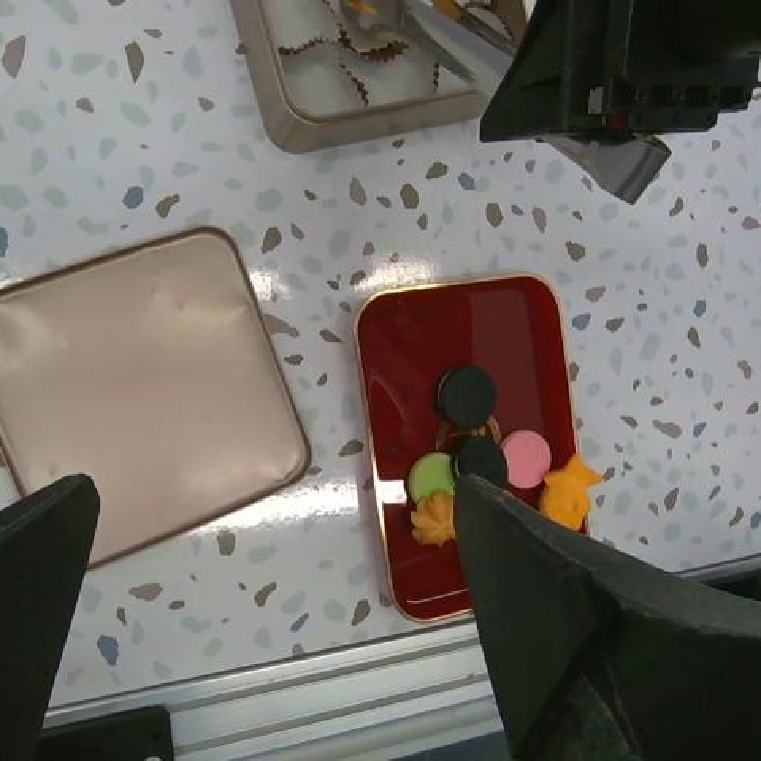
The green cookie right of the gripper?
Yes.
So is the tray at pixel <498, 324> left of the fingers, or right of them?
Right.
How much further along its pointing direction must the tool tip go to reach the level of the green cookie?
170 mm.
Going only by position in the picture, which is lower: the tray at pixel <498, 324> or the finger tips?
The finger tips.
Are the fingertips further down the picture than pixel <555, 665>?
No.
